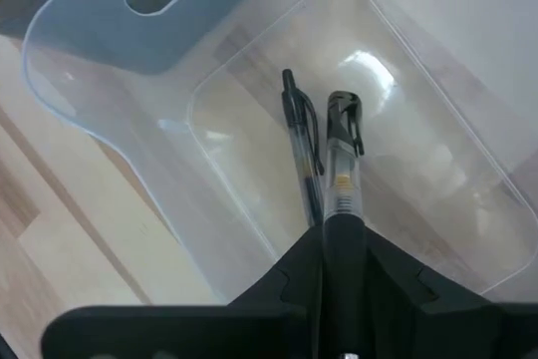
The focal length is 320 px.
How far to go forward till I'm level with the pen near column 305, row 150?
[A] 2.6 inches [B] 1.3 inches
A
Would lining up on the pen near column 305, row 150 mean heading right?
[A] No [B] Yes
A
